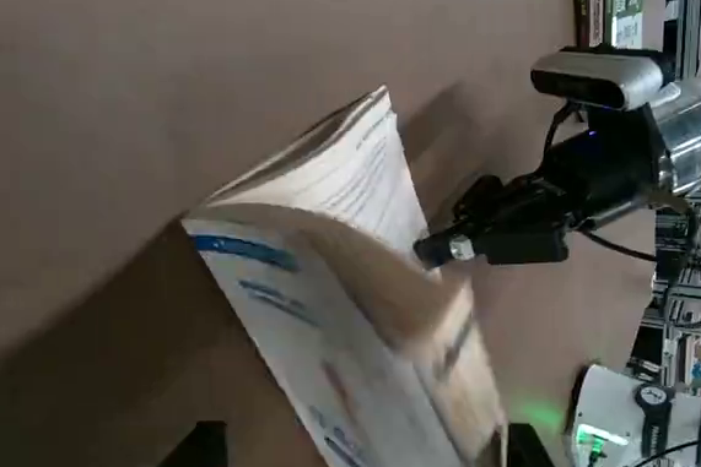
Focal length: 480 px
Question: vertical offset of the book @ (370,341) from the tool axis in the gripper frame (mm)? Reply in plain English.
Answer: It's 27 millimetres up.

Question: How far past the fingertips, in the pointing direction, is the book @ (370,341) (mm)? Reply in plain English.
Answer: That'd be 10 millimetres.

